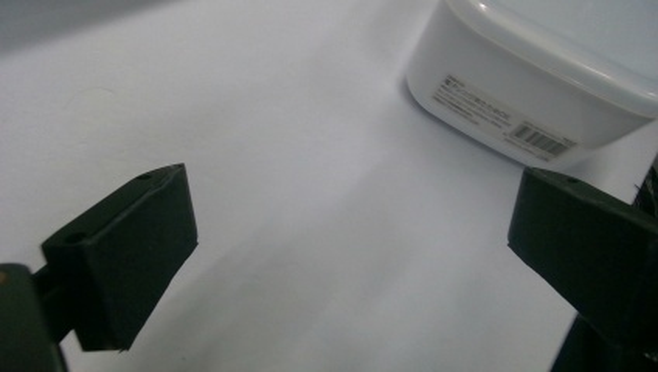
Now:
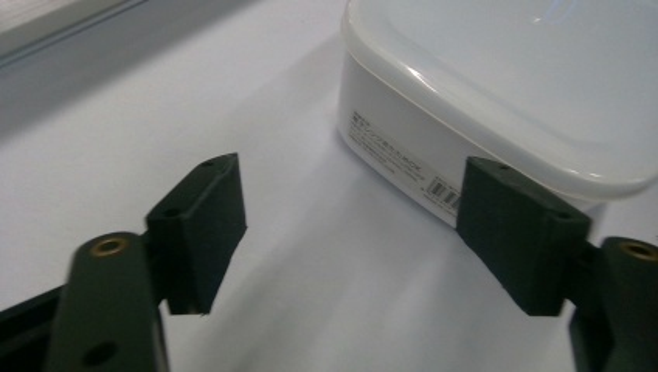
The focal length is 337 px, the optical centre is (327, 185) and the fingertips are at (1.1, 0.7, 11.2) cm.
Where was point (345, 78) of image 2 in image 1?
[431, 33]
